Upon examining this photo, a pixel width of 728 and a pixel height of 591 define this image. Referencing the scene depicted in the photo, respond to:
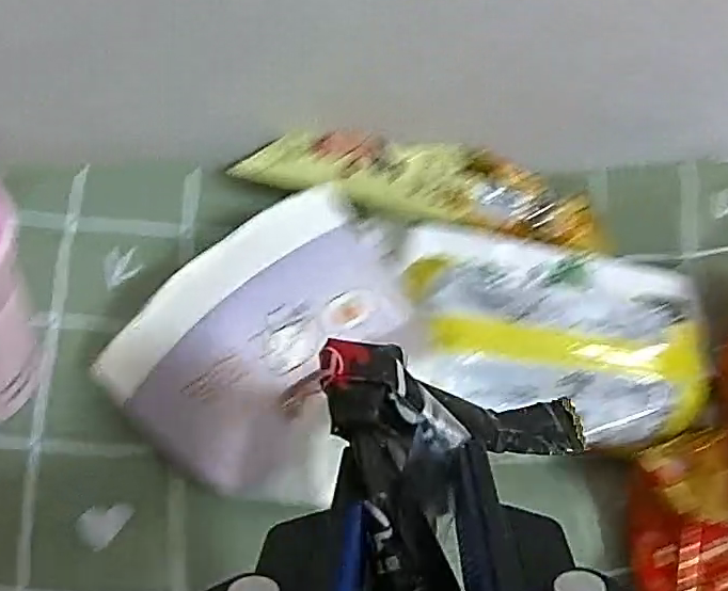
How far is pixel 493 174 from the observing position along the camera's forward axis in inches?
10.43

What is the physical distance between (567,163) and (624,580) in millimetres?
191

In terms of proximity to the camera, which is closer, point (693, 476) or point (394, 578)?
point (394, 578)

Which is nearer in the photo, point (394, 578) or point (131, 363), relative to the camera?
point (394, 578)

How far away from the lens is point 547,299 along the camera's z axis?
0.760ft

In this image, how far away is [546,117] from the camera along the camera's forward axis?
11.00 inches

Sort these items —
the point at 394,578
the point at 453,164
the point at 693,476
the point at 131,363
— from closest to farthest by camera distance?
the point at 394,578
the point at 131,363
the point at 693,476
the point at 453,164

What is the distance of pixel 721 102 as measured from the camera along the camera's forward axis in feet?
0.914

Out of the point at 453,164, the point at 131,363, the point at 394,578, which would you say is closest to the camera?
the point at 394,578

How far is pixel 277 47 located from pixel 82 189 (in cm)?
9.7

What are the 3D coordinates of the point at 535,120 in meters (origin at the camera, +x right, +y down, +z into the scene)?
(0.076, -0.079, 0.280)

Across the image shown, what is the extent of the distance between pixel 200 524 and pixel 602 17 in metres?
0.242

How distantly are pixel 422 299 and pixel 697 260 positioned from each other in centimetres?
16.3

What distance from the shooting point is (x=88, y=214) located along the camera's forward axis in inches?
9.62

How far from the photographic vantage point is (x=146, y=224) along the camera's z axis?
0.820ft

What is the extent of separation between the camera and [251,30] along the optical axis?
22.9cm

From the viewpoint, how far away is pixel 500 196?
25.4cm

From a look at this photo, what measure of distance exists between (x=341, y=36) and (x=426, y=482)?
184mm

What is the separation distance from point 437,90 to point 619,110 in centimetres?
8.9

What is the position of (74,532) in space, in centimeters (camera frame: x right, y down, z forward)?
(-8.7, 7.0, 17.3)

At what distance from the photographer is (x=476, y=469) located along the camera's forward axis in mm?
104

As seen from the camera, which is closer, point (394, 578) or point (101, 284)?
point (394, 578)

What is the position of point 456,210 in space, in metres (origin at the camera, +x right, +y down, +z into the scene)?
(0.035, -0.033, 0.249)
